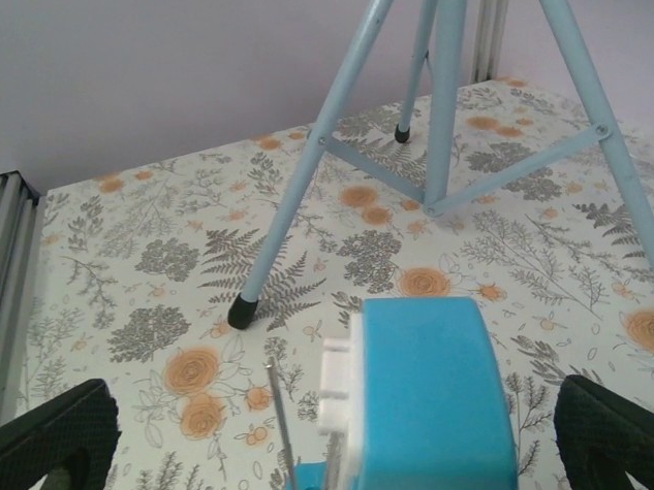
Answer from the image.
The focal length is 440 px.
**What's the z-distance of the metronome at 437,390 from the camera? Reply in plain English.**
Approximately 7.8 centimetres.

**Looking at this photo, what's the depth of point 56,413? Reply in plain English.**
Roughly 7.7 centimetres.

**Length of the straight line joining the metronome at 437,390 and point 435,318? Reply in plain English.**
Just about 1.7 centimetres.

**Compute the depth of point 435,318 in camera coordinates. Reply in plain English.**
Around 9.0 centimetres.

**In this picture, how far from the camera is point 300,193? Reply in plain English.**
It's about 30.7 centimetres away.

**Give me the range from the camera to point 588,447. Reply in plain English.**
Its depth is about 8.2 centimetres.

